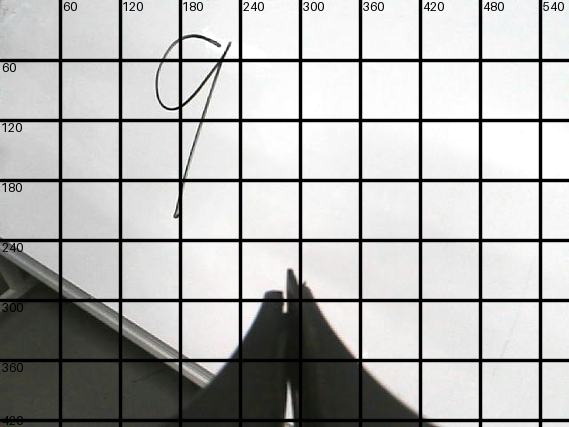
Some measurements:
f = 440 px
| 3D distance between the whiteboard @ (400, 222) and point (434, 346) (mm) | 94 |
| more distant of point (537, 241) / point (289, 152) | point (289, 152) |
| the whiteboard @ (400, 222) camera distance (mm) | 326 |
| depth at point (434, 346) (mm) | 324 |
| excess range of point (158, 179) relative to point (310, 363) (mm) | 340 |
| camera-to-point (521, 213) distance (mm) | 293 |
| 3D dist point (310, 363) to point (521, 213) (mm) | 264 |
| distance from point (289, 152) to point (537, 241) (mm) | 188 |
